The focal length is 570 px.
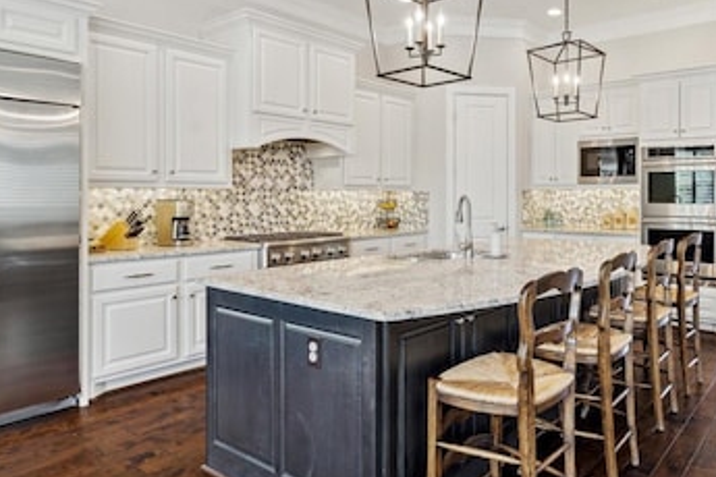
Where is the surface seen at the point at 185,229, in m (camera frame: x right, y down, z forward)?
(-1.30, -0.10, 4.92)

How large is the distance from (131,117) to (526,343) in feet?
11.6

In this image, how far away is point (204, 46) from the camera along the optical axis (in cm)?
473

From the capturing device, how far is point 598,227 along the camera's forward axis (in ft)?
20.0

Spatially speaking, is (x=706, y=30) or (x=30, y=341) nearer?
(x=30, y=341)

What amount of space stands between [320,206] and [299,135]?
1.05 meters

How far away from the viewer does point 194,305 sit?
450cm

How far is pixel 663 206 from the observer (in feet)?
16.6

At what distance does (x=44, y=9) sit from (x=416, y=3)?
96.7 inches

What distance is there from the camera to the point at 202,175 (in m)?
4.84

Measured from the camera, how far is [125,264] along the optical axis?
165 inches

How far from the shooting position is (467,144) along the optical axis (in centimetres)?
621

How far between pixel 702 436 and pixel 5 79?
4384mm

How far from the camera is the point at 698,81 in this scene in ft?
15.7

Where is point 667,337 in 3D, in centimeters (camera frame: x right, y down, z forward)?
(188, 61, 320)

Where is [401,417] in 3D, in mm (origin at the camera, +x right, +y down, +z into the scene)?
(184, 673, 2216)

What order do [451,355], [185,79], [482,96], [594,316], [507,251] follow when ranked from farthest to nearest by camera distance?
[482,96]
[185,79]
[507,251]
[594,316]
[451,355]

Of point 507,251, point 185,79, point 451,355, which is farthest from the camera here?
point 185,79

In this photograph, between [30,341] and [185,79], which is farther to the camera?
[185,79]

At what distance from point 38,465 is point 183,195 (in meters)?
2.35

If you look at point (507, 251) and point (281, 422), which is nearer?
point (281, 422)

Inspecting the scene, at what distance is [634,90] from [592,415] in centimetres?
374

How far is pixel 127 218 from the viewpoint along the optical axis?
4765mm
